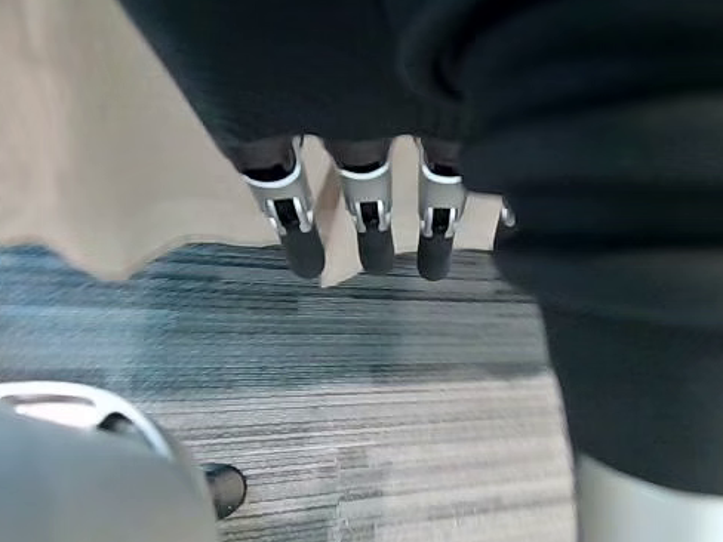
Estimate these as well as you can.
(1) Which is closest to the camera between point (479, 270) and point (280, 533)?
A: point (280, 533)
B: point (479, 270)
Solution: A
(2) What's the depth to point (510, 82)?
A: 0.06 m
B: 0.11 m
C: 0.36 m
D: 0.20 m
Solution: A
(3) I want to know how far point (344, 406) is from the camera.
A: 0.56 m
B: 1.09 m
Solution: A
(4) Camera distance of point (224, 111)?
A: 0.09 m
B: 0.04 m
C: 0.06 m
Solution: A
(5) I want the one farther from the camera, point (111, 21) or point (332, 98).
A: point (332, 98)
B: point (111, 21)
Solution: B
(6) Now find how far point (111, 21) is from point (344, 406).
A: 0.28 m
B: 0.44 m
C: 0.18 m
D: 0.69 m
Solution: B
